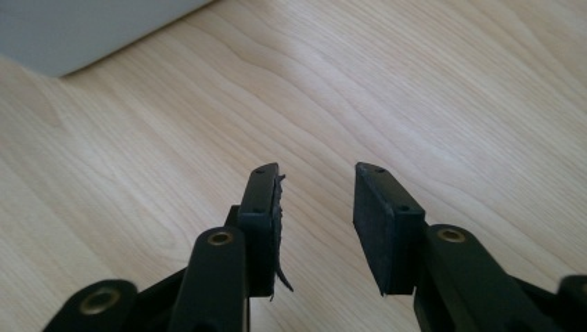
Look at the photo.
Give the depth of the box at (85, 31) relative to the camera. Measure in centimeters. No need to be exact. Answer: approx. 16 cm
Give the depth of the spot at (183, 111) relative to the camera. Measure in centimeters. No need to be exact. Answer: approx. 18 cm
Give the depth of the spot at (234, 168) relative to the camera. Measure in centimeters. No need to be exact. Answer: approx. 18 cm
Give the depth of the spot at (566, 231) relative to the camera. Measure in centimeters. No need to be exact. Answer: approx. 16 cm
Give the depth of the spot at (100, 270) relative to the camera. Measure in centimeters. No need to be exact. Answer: approx. 17 cm
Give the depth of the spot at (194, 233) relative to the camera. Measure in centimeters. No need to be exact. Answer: approx. 17 cm
